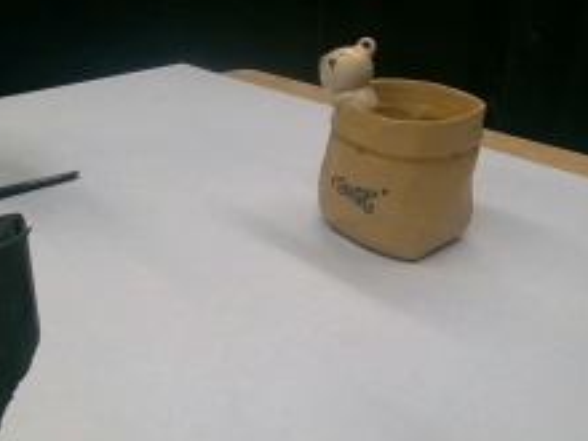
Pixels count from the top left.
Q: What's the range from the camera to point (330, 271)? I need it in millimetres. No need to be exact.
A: Estimated at 304 mm.
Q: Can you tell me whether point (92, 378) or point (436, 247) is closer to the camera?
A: Point (92, 378) is closest.
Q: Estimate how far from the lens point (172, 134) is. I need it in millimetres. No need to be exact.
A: It's 489 mm away.
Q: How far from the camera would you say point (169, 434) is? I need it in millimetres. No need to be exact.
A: Looks like 207 mm.
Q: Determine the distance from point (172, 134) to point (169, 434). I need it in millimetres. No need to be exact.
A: It comes to 324 mm.
